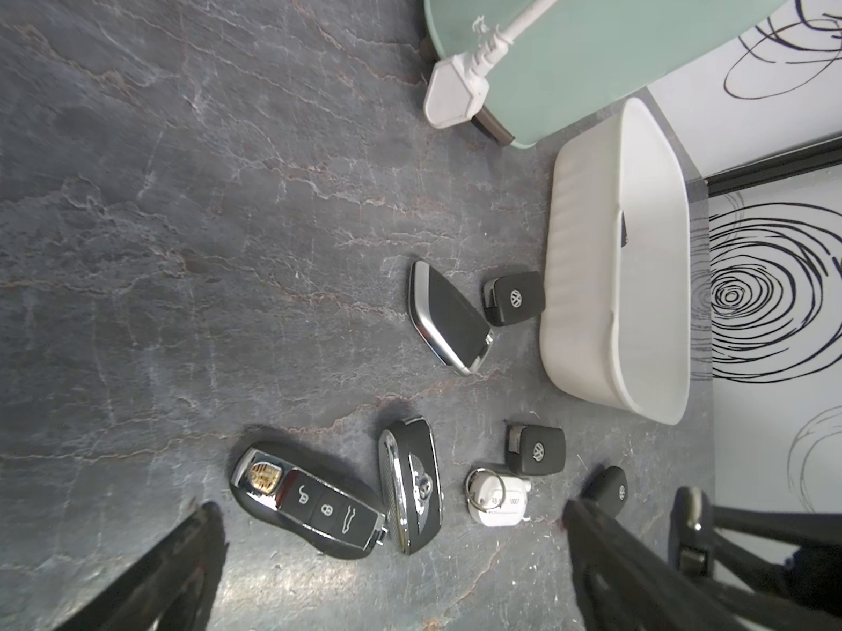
> Tell me whether the jaws would still fall short of the car key seen at (292,493) once pushed 6cm along their axis.
No
> Which way is the car key seen at (292,493) from the fingertips, left or right, and how far?
It comes to 4.3cm left.
